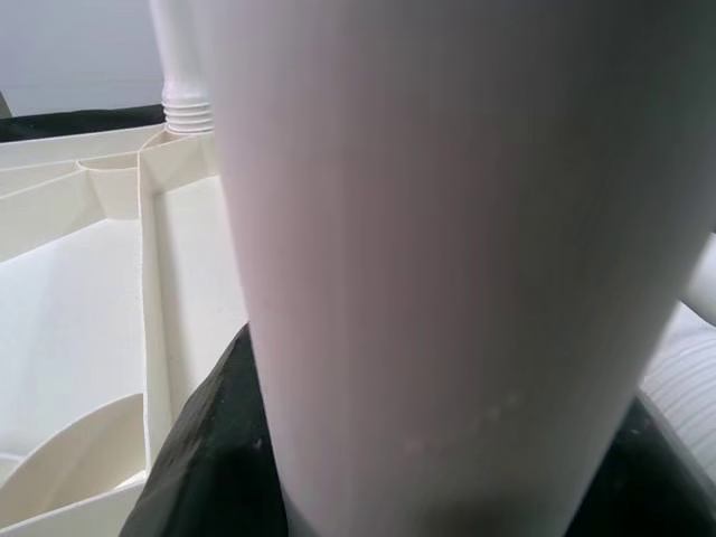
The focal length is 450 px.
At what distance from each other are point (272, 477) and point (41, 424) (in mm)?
135

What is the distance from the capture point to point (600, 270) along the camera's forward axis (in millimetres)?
49

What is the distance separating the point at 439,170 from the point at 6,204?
0.29 metres

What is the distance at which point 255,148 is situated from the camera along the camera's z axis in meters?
0.05

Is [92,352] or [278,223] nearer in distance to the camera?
[278,223]

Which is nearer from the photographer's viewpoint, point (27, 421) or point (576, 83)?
point (576, 83)

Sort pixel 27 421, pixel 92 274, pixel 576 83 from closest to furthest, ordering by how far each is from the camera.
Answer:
pixel 576 83 → pixel 27 421 → pixel 92 274

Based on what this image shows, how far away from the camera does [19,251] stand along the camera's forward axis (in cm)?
24.5

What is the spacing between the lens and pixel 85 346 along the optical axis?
18.5 cm

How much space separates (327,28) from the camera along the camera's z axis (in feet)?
0.14

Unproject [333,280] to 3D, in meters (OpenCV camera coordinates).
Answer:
(-0.003, 0.002, 0.051)

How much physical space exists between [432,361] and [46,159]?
11.67 inches

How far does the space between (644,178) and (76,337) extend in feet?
0.69

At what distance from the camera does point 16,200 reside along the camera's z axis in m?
0.25

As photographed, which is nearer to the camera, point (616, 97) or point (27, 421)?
point (616, 97)

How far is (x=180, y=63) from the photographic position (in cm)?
26.6

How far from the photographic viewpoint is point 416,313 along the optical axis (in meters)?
0.05

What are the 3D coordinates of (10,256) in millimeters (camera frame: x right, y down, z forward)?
(-187, -4, 243)

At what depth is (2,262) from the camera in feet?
0.78

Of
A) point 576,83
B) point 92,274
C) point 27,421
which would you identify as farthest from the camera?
point 92,274

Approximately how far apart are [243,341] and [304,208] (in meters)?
0.04

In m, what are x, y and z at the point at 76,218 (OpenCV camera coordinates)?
(-0.161, -0.025, 0.257)
